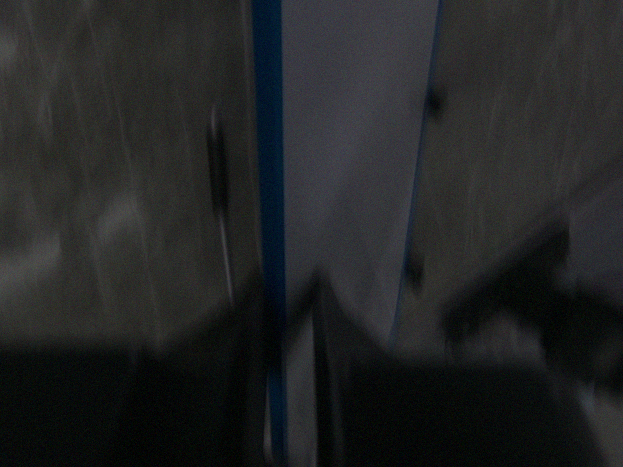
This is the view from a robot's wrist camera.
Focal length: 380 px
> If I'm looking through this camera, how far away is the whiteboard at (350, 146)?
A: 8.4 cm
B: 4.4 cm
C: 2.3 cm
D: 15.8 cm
D: 15.8 cm
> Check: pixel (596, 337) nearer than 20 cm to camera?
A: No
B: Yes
A: No
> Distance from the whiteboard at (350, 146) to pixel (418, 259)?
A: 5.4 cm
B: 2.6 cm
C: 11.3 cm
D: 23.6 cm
D: 23.6 cm
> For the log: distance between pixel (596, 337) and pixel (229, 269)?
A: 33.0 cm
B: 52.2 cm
A: 33.0 cm
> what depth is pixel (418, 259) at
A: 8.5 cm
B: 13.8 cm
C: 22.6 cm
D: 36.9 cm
D: 36.9 cm
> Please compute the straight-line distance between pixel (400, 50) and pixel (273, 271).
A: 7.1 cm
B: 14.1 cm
B: 14.1 cm
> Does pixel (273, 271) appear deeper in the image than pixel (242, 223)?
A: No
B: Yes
A: No
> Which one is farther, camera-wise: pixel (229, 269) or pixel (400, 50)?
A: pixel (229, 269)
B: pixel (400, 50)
A: pixel (229, 269)
